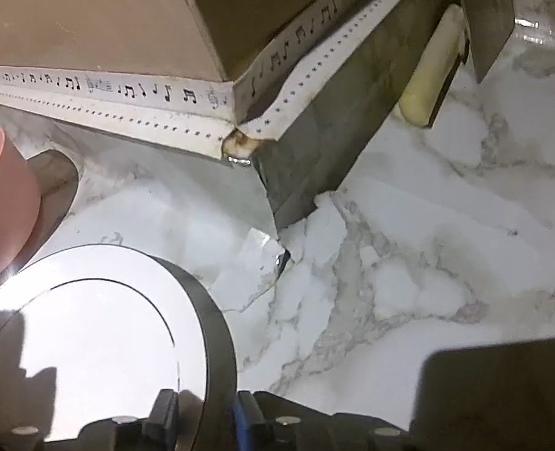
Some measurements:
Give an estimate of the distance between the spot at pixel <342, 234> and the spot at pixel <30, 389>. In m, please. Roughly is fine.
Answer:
Around 0.16m.
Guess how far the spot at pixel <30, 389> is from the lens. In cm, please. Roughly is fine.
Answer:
I'd say 17cm.
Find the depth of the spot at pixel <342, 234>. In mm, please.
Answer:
Looks like 203mm.
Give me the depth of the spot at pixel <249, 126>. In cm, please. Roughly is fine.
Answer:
Its depth is about 17cm.
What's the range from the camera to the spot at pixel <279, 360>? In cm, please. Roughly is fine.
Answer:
17cm, roughly.
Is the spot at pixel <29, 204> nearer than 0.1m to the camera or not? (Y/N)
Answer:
N
